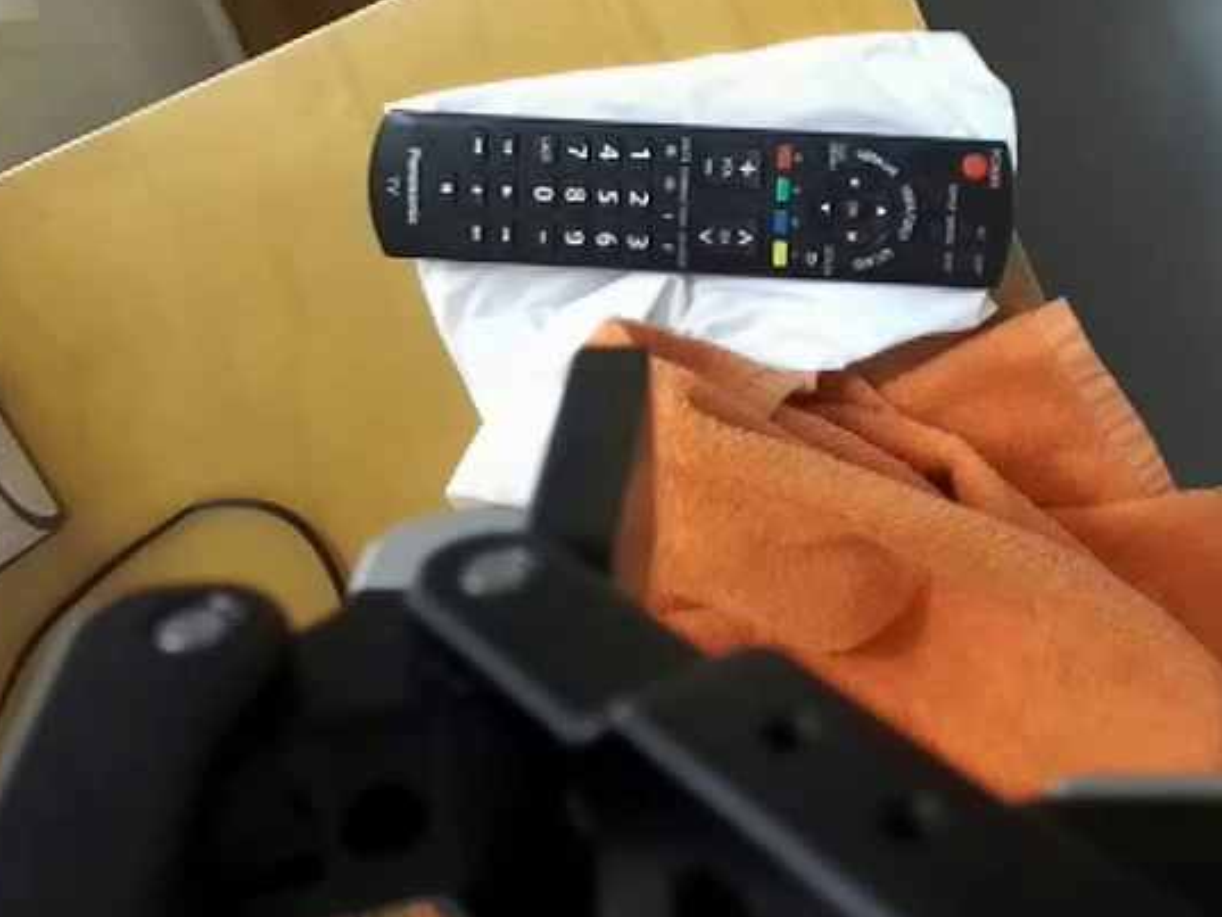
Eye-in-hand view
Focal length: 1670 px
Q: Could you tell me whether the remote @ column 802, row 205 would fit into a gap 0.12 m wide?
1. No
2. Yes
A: 2
